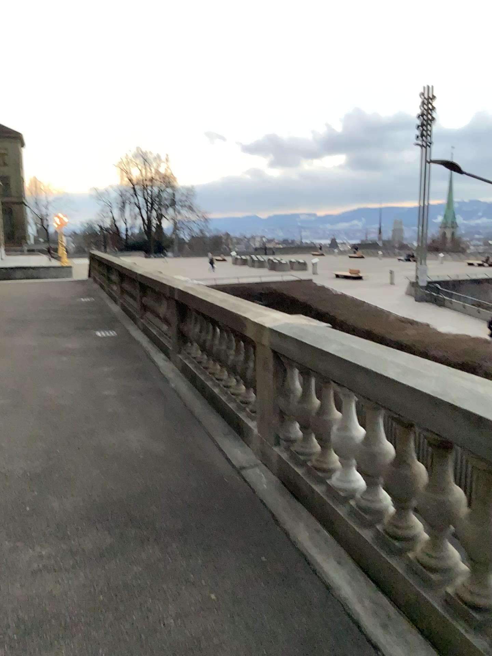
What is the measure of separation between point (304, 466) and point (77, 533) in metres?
1.43

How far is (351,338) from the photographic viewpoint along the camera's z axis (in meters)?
3.18

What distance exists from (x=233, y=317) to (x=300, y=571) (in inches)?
86.2

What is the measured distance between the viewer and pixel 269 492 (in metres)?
3.63

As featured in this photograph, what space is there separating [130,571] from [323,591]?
3.17 ft

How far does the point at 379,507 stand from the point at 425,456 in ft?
1.53

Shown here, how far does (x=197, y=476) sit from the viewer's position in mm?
3879

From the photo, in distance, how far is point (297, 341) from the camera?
3352mm

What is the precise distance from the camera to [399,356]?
2756mm

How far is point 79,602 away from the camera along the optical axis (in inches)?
99.5

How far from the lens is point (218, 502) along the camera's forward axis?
138 inches

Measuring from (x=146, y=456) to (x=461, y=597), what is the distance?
2638 mm

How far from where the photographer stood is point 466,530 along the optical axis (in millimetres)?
2154

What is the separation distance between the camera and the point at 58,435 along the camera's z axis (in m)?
4.66

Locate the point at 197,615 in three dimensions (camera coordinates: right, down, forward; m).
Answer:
(-0.21, 1.32, 2.45)

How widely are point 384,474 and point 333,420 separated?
1.81 feet

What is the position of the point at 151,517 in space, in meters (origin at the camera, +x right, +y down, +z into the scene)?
(-0.57, 1.20, 3.31)

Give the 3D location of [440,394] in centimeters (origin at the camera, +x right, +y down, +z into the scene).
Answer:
(77, 29, 215)
